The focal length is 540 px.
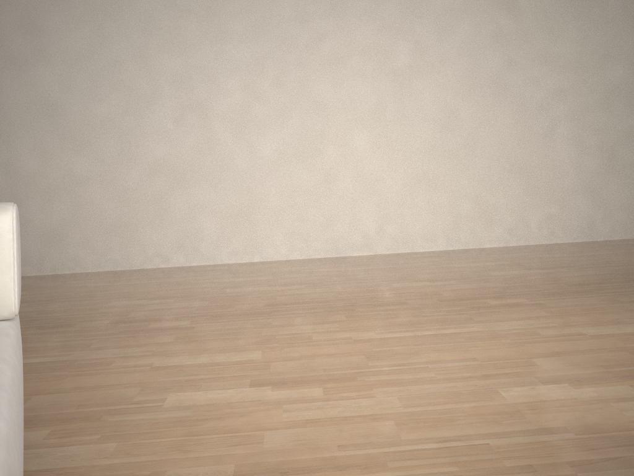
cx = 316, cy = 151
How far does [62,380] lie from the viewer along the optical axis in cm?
171

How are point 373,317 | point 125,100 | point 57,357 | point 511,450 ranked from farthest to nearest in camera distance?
point 125,100
point 373,317
point 57,357
point 511,450

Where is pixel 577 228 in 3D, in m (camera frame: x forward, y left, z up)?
(4.21, -2.02, -0.60)

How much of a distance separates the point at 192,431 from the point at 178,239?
9.25ft

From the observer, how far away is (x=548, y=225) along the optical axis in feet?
13.8

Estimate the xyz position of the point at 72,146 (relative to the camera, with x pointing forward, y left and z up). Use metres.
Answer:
(4.03, 1.82, 0.03)

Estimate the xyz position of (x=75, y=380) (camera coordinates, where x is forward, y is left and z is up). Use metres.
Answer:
(1.71, 0.76, -0.72)

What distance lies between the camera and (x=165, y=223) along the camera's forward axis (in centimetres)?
404

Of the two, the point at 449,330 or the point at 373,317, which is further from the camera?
the point at 373,317

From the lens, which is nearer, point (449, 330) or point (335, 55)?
point (449, 330)

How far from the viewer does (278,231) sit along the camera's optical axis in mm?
4079

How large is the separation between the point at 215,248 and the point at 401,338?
7.67 ft

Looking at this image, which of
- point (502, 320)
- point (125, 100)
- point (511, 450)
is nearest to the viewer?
point (511, 450)

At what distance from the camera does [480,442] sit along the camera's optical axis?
3.89ft

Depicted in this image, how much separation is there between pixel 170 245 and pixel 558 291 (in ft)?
8.75

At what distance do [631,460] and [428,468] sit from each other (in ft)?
1.32

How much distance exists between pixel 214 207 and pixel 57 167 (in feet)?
3.90

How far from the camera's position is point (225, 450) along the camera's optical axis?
1.21 m

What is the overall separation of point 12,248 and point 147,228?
317 centimetres

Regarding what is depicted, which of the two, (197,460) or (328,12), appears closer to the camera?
(197,460)

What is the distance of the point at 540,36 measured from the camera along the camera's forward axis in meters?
4.28

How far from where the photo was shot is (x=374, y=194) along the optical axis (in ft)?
13.6

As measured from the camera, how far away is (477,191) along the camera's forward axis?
4.18 meters
